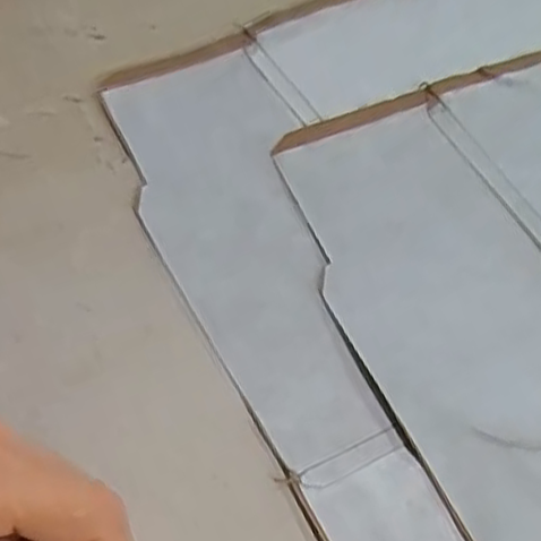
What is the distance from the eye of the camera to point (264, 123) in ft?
1.19

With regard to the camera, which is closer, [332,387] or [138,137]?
[332,387]

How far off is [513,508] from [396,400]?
54 millimetres

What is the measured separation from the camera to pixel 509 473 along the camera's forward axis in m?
0.25

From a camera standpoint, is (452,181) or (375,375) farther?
(452,181)

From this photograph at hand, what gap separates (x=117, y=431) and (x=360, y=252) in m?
0.12

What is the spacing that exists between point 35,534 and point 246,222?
159 mm

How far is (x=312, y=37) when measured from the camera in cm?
39.5

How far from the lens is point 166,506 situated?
0.27 meters

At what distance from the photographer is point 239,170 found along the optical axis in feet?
1.12

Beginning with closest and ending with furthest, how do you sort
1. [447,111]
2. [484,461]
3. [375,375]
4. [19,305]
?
1. [484,461]
2. [375,375]
3. [19,305]
4. [447,111]

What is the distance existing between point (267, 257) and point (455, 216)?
7.8 cm

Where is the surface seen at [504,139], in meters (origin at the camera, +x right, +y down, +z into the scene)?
(0.102, -0.057, 0.347)

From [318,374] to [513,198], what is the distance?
0.11m

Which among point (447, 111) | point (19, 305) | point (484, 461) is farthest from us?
point (447, 111)

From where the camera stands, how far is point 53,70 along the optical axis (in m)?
0.39

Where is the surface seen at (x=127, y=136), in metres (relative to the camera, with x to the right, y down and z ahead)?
(-0.062, -0.058, 0.361)

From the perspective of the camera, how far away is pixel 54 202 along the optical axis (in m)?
0.35

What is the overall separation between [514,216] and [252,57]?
151 millimetres

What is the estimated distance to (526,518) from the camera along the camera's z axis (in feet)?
0.81

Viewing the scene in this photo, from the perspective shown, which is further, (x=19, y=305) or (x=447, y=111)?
(x=447, y=111)

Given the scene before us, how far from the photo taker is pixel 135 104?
14.74 inches

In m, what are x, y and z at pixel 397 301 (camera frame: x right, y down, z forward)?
(0.048, 0.012, 0.299)
